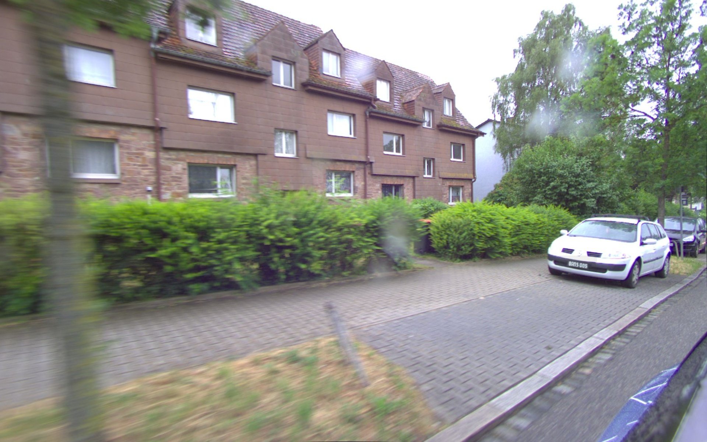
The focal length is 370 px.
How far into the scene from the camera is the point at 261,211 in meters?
5.97

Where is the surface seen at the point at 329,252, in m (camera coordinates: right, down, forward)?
(-0.38, 0.68, 7.27)

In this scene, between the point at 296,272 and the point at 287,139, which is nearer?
the point at 296,272

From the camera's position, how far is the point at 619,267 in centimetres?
761

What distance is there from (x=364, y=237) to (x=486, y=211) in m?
4.67

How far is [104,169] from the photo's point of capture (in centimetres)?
1151

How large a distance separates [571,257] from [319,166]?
35.0 feet

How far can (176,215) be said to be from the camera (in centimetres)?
514

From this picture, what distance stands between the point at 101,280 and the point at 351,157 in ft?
43.2

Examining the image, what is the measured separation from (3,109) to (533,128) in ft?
92.8

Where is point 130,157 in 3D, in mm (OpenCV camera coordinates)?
(-6885, -1807, 11559)

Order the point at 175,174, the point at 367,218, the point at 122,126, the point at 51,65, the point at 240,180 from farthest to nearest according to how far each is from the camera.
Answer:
the point at 240,180 > the point at 175,174 > the point at 122,126 > the point at 367,218 > the point at 51,65

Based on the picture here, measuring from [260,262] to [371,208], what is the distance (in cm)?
290

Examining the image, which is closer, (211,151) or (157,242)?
(157,242)

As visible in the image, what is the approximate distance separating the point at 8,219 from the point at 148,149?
8.57 m

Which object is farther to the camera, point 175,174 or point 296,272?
point 175,174

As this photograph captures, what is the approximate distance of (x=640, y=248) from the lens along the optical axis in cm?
794

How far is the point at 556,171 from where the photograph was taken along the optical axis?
1757cm

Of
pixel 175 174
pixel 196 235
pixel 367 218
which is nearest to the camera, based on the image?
pixel 196 235

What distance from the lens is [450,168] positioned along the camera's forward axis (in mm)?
22541

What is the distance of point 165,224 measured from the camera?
16.6 feet

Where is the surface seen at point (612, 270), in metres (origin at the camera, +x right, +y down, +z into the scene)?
(5.52, 1.08, 7.66)

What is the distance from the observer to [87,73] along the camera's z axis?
6.29ft
